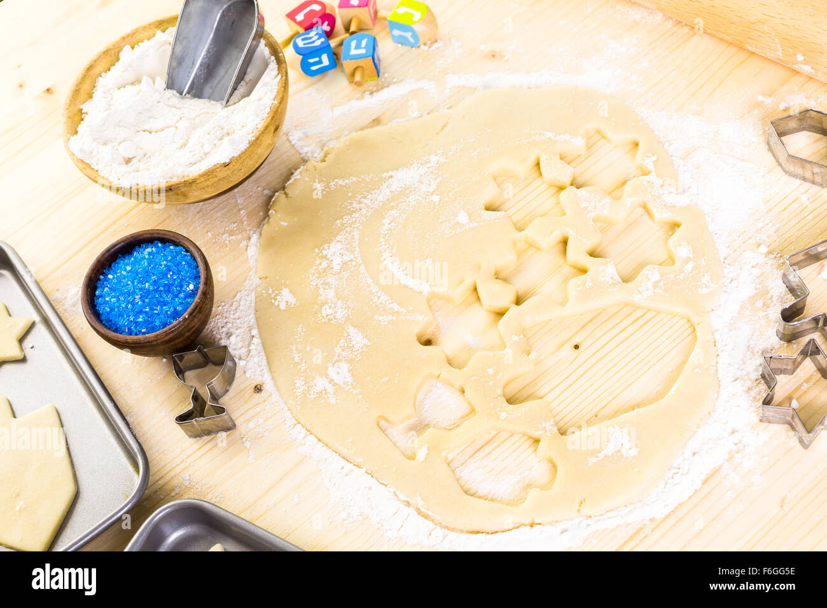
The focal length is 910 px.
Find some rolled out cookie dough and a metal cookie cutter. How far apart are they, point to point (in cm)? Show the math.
Rolled out cookie dough: pixel (460, 253), depth ≈ 76.0 cm
Metal cookie cutter: pixel (215, 390), depth ≈ 72.7 cm
Offset across the image ≈ 22.7 cm
Depth offset = 76.0 - 72.7 = 3.3 cm
Total distance = sqrt(offset across the image^2 + depth offset^2) = sqrt(22.7^2 + 3.3^2) = 22.9 cm
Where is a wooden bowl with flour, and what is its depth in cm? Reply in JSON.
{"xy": [189, 183], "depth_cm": 69.5}
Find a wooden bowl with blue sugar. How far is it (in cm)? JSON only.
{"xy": [151, 297], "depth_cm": 69.2}
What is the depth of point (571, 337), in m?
0.739
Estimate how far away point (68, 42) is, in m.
0.903
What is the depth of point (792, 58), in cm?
80.9
